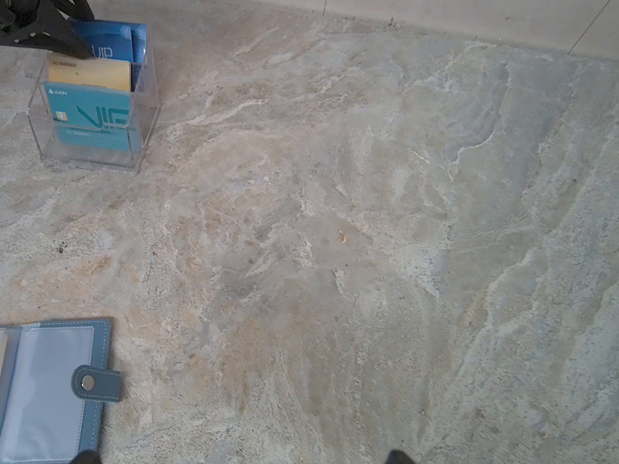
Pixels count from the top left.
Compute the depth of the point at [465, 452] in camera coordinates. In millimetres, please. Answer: Somewhere near 280 millimetres.
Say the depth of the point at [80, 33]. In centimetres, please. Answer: Its depth is about 33.8 centimetres.
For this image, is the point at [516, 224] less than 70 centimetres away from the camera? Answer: yes
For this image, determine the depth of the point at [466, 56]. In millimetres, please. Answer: Depth: 506 millimetres.
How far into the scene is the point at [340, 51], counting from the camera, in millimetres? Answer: Depth: 483 millimetres.
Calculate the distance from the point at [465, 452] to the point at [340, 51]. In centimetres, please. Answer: I'd say 42.0 centimetres.
